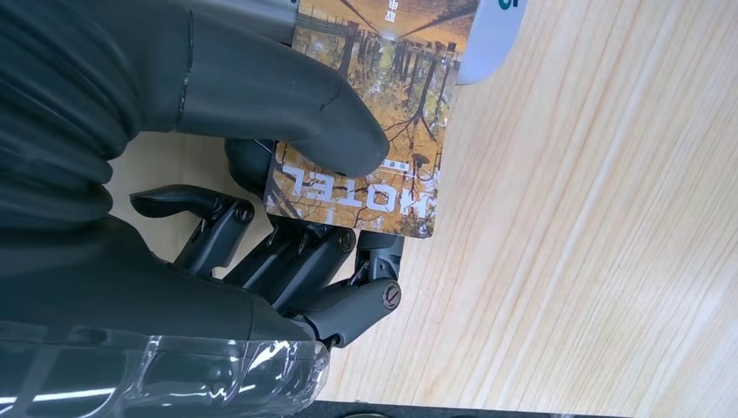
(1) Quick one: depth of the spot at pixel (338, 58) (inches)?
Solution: 4.5
